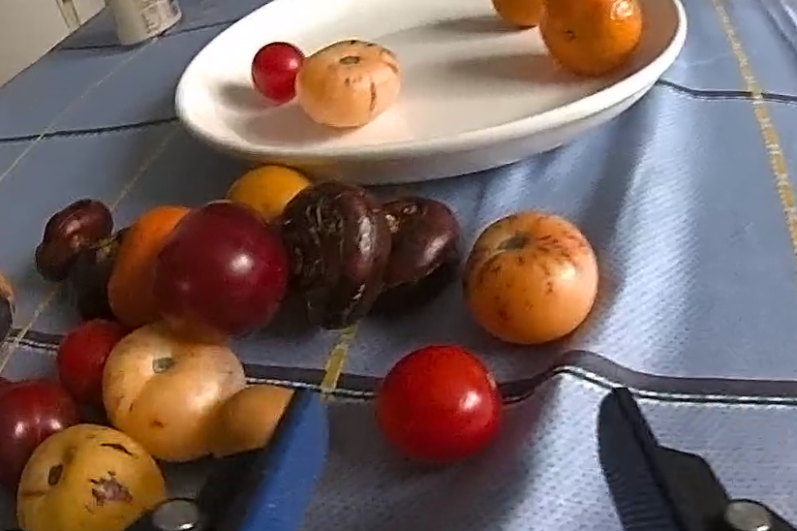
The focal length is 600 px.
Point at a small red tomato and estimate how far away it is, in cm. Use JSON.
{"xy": [439, 400], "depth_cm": 13.9}
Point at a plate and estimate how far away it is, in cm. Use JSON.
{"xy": [481, 98], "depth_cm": 27.2}
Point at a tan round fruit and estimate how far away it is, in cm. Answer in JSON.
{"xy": [165, 387], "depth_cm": 14.7}
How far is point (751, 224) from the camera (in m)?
0.197
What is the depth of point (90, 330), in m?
0.169
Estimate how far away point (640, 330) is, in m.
0.168
